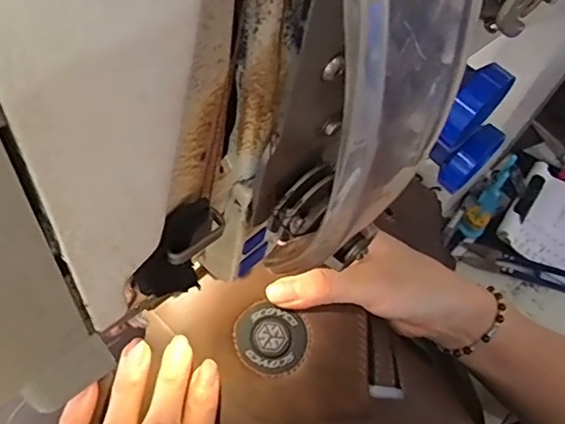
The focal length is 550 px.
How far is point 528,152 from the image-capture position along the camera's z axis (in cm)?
61.2

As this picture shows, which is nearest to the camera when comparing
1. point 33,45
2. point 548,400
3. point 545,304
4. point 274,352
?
point 33,45

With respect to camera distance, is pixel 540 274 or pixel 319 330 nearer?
pixel 319 330

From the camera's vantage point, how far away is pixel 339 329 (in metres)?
0.300

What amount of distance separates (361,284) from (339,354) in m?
0.039

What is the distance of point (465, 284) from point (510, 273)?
20.4 cm

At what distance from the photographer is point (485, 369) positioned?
0.374 metres

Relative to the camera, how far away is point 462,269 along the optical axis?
1.717ft

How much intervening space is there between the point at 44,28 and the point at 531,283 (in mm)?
519

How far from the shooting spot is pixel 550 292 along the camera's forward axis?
0.509m

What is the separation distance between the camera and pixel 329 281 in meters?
0.296

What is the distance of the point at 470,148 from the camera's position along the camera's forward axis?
0.158 metres

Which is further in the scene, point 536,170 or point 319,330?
point 536,170

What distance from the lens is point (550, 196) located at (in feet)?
1.793

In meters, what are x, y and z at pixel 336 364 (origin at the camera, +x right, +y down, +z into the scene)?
(0.029, 0.080, 0.290)

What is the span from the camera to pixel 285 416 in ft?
0.886

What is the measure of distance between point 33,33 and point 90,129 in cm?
2.0

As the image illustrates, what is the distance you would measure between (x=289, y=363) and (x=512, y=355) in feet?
0.536

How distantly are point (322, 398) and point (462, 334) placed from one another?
0.115 metres

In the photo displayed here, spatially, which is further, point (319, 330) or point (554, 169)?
point (554, 169)

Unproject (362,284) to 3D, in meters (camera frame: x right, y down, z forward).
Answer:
(0.043, 0.039, 0.299)

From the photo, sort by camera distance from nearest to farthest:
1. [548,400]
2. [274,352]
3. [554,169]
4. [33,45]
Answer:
1. [33,45]
2. [274,352]
3. [548,400]
4. [554,169]

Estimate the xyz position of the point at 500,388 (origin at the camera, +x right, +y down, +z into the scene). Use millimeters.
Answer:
(154, 125, 387)
